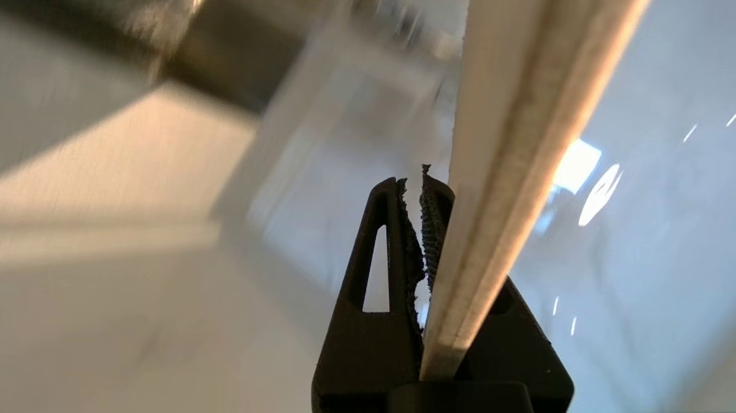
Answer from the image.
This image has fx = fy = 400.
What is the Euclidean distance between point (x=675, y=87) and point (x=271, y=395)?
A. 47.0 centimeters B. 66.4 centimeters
B

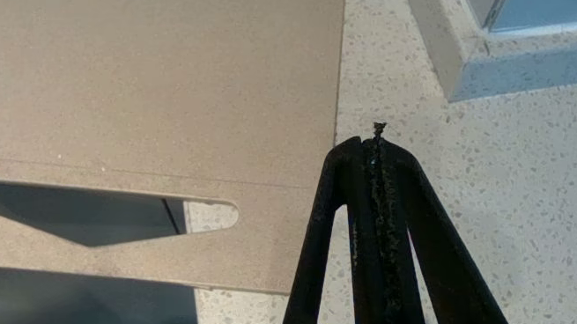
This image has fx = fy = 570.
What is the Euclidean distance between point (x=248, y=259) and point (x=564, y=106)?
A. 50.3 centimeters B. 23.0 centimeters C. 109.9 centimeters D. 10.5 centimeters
B

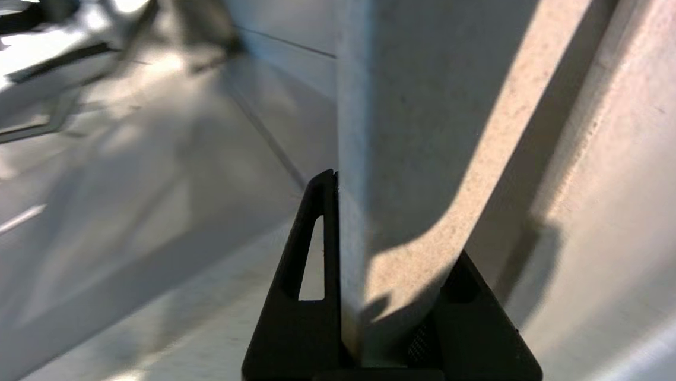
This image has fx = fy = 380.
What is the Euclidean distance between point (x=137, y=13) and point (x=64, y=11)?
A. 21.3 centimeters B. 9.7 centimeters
B

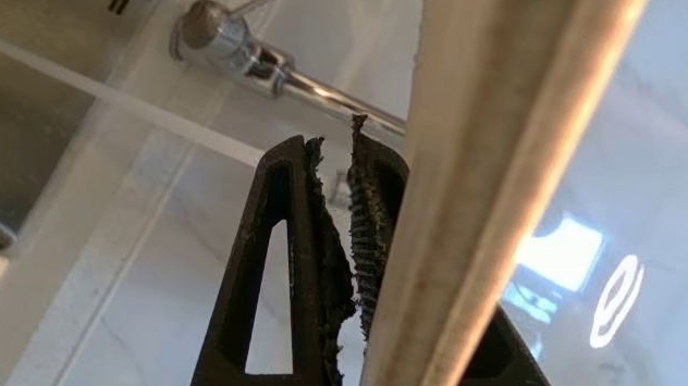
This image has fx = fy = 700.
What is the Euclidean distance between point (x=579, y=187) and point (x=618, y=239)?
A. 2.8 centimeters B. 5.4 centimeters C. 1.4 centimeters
B

